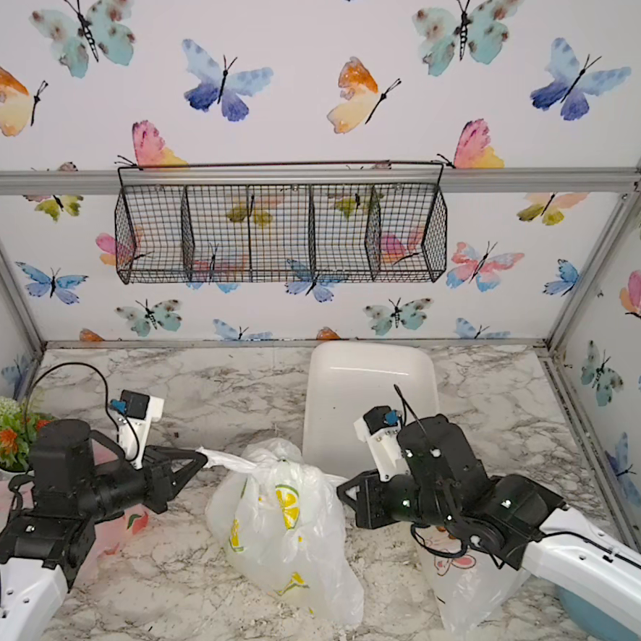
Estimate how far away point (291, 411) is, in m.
1.113
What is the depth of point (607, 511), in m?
0.990
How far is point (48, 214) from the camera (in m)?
1.022
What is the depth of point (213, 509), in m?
0.836
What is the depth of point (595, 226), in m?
1.039
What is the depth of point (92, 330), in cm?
125.1
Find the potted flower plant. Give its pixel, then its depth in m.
(6, 435), 0.838 m
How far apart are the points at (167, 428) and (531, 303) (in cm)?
82.9
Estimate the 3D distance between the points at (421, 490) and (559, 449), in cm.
57.7
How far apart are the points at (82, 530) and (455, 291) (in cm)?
91.5
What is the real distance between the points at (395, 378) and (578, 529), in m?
0.682
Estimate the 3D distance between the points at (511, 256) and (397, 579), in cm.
68.1
